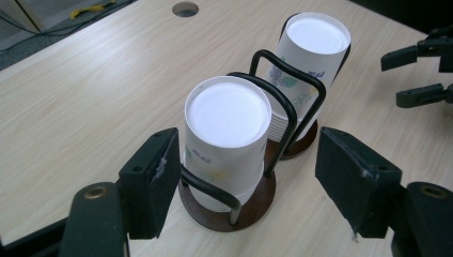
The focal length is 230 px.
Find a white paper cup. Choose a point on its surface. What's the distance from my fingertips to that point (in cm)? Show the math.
Where the fingertips would meet: at (246, 144), depth ~ 11.4 cm
White paper cup: at (229, 111), depth ~ 15.3 cm
Forward = object depth - fingertip depth = 15.3 - 11.4 = 3.9 cm
Right of the fingertips ~ -0.8 cm
Down from the fingertips ~ -1.8 cm
Total distance = sqrt(forward**2 + right**2 + down**2) = sqrt(3.9**2 + (-0.8)**2 + (-1.8)**2) = 4.4 cm
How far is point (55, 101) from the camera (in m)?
0.309
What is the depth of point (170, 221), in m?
0.242
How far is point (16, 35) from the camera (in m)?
1.231
